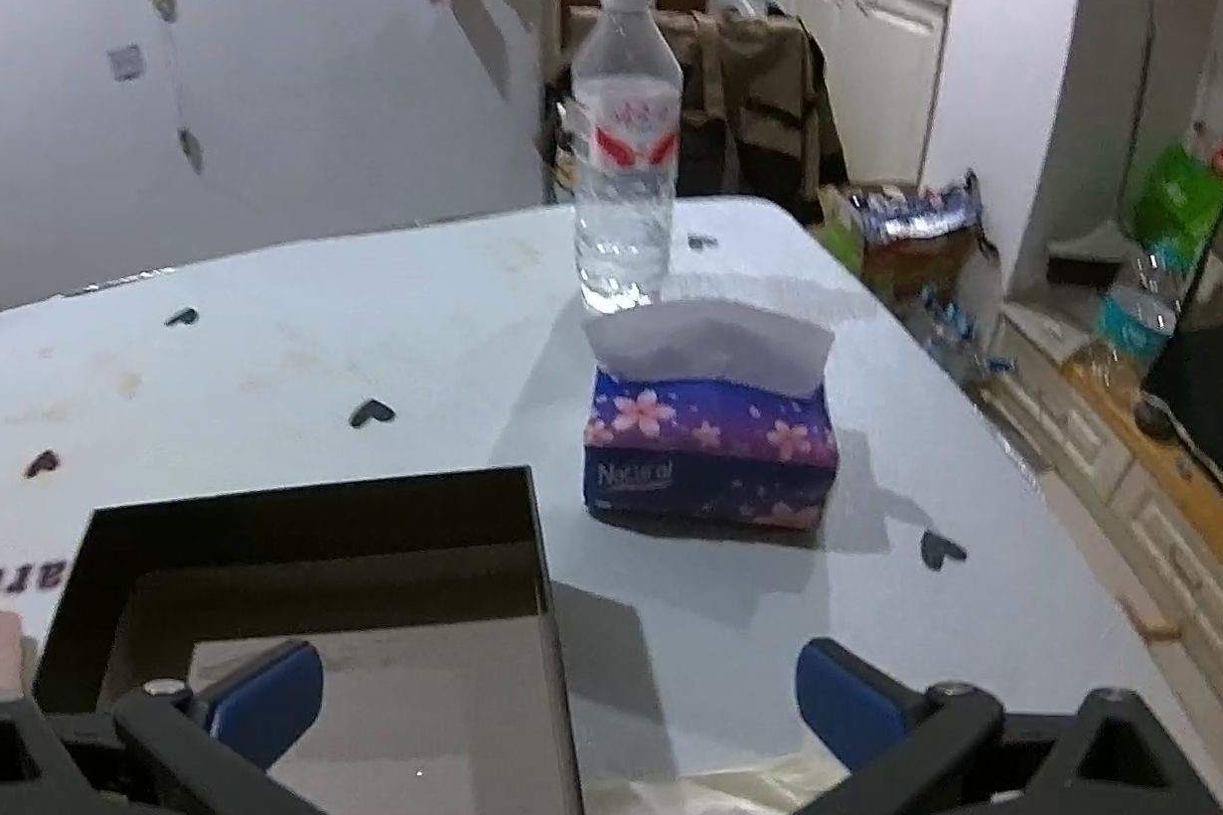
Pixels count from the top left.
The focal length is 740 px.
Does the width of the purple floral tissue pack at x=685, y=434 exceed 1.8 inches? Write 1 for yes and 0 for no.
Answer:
1
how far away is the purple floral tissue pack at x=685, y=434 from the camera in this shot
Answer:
roughly 12.4 inches
